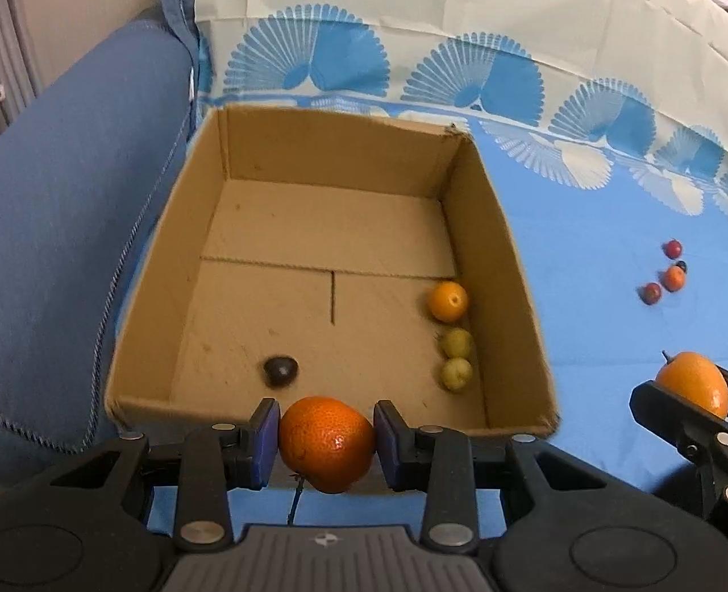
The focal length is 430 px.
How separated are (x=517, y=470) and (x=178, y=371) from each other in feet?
1.022

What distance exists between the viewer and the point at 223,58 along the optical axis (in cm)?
56.7

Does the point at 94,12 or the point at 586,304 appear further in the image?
the point at 94,12

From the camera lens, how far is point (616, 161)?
710 mm

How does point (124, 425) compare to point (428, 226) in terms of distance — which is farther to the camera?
point (428, 226)

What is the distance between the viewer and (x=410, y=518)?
0.310 metres

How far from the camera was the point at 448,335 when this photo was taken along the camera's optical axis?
37.0 cm

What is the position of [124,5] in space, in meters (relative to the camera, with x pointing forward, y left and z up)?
(0.628, 0.486, 0.623)

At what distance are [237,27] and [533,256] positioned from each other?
0.549 m

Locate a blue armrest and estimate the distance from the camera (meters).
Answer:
[56, 246], 0.272 meters

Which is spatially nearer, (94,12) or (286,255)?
(286,255)

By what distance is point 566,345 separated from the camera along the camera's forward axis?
43.9cm

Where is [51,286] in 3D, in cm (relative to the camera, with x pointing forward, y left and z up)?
(25.9, 23.7, 0.9)

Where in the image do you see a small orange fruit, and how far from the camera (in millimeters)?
[447, 301], 380 millimeters

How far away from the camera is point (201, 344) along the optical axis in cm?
34.8

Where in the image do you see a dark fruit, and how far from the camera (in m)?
(279, 369), 0.326 m

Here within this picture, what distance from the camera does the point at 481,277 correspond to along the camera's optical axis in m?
0.384

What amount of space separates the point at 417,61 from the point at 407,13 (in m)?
0.084

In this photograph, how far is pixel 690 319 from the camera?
19.53 inches

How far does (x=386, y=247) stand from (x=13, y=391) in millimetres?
374

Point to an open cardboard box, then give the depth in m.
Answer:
(506, 274), 0.339 m
